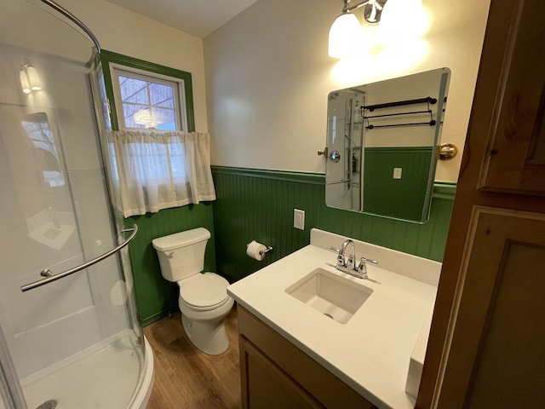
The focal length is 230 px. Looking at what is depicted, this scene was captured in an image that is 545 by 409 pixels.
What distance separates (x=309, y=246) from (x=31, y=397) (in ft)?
5.70

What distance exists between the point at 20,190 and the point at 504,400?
2004 mm

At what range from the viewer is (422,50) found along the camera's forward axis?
0.91 metres

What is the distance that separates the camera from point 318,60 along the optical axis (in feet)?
4.00

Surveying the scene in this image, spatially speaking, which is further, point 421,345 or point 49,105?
point 49,105

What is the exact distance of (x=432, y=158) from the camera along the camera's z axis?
0.94 m

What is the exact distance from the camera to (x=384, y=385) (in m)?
0.61

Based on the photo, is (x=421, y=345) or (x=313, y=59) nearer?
(x=421, y=345)

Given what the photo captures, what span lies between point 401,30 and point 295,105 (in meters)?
0.60

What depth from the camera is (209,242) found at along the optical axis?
2240mm

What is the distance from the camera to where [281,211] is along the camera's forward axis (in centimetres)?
158

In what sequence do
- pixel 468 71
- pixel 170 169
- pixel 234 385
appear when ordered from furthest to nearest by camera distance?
1. pixel 170 169
2. pixel 234 385
3. pixel 468 71

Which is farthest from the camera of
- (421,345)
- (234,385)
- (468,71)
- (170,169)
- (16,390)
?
(170,169)

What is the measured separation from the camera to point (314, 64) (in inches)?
48.7

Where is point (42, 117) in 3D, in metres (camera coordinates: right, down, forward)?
(-1.23, -0.46, 1.22)

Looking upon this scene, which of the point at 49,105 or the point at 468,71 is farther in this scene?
the point at 49,105

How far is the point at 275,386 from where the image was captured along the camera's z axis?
0.91 meters

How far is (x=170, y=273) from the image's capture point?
1.78 metres

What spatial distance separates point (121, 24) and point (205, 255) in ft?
6.11

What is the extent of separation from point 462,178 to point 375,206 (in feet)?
2.41

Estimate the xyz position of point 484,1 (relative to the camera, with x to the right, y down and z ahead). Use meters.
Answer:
(0.70, -0.67, 0.76)

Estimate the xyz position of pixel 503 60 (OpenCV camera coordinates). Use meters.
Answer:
(0.36, -0.22, 0.36)

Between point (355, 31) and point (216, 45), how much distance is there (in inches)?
48.9
